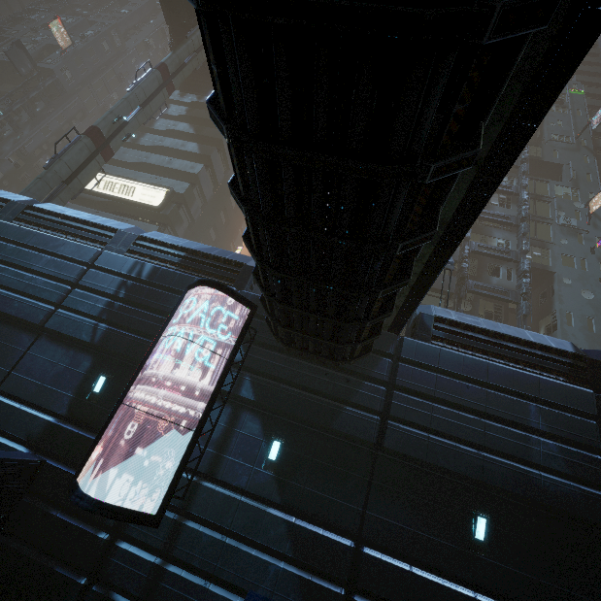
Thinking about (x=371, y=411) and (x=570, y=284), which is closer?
(x=371, y=411)

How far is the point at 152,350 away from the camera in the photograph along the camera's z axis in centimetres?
987

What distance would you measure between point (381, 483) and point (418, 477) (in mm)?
1075

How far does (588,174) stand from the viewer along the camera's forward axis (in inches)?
1285

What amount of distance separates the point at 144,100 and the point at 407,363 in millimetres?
27535

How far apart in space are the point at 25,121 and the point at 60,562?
182 ft

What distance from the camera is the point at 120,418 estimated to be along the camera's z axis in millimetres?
9486

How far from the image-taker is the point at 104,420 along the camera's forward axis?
9.47 m

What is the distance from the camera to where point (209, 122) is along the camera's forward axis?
1461 inches

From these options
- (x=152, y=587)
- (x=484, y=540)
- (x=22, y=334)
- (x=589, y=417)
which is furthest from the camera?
(x=22, y=334)

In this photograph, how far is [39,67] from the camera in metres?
43.0

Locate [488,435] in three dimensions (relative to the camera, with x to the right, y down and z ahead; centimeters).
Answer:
(540, 388, 894)

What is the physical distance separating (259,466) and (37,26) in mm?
74622

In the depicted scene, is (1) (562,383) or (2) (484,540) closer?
(2) (484,540)

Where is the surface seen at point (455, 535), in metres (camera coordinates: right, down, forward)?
(3.99, 6.05, 7.99)

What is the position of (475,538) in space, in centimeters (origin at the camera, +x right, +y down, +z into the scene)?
(446, 608, 794)

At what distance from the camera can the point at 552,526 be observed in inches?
317

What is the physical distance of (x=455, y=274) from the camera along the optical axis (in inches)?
993

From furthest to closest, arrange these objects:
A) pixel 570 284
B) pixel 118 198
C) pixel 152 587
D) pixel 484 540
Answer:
pixel 118 198
pixel 570 284
pixel 484 540
pixel 152 587

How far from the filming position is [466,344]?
10.8 meters

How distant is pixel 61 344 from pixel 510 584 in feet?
48.5

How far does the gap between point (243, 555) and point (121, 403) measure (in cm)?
525

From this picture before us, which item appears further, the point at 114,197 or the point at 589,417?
the point at 114,197
